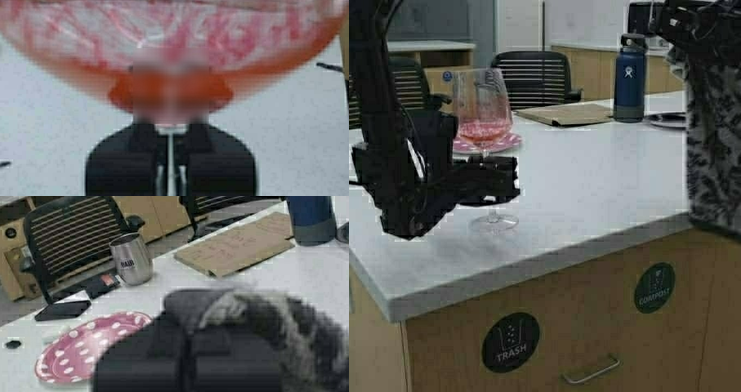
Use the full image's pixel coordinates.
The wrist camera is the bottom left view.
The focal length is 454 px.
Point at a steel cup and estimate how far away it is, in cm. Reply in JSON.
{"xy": [130, 259], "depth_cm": 94.8}
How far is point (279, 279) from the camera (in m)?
0.800
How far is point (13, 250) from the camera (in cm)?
359.6
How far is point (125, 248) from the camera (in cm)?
93.9
